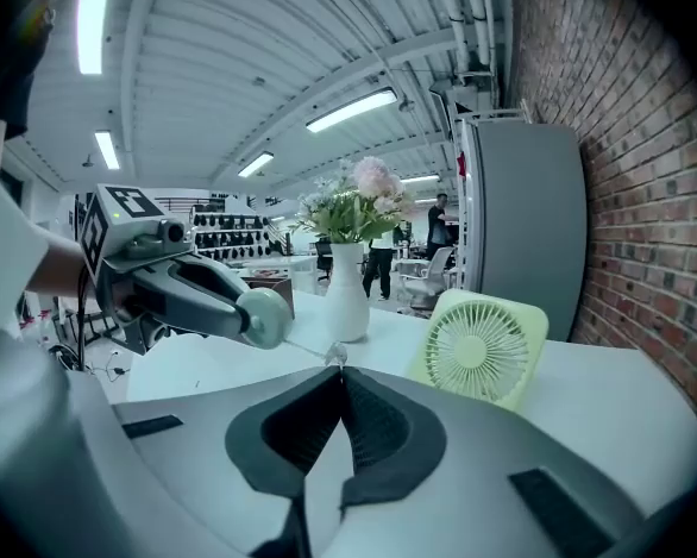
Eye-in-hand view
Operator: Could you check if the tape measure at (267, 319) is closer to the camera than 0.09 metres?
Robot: No.
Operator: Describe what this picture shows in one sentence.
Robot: A gripper reaches over a white table with a vase of flowers and a small fan, while a second gripper holds a pale round object, in a large workspace with people in the background.
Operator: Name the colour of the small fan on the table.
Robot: Light yellow-green
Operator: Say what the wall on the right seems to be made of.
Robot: It seems to be made of bricks.
